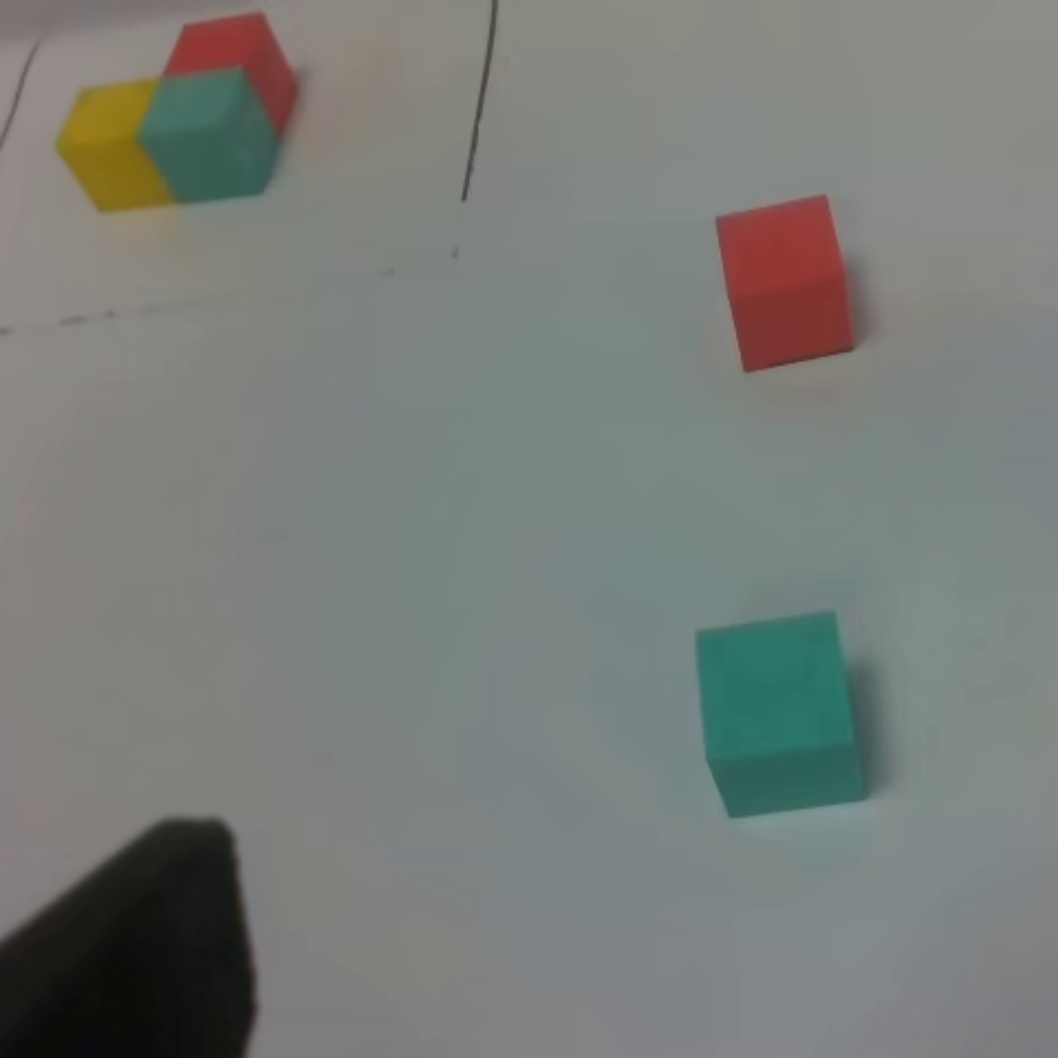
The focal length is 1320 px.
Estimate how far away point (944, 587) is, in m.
0.404
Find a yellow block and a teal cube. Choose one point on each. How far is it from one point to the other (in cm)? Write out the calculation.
Yellow block: pixel (98, 144), depth ≈ 57.2 cm
Teal cube: pixel (779, 721), depth ≈ 34.8 cm
Gap in the image plane ≈ 34.6 cm
Depth gap = 57.2 − 34.8 = 22.4 cm
Total distance = √(gap in the image plane² + depth gap²) = √(34.6² + 22.4²) = 41.2 cm
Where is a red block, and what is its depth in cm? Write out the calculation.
Pixel: (783, 270)
Opposite edges: (770, 205), (802, 359)
Apparent size = √((802 − 770)² + (359 − 205)²) = 157 px
Physical size ≈ 5.5 cm
Depth = focal length × physical size ÷ apparent size = 1320 × 5.5 ÷ 157 = 46.2 cm
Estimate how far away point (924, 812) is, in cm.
36.0
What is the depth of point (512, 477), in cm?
46.3
